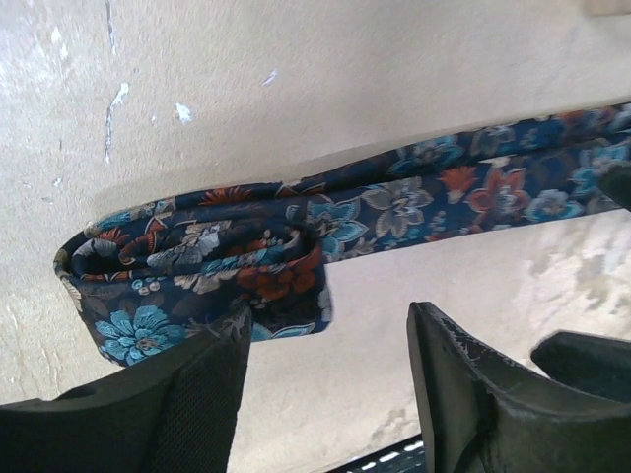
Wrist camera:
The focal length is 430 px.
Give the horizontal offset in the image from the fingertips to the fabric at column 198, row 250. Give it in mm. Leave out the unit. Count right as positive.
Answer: -52
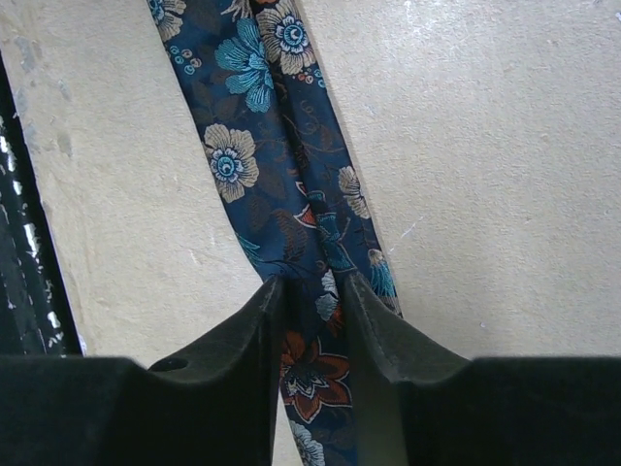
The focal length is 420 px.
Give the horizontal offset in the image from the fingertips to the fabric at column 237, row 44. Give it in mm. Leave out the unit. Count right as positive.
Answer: -24
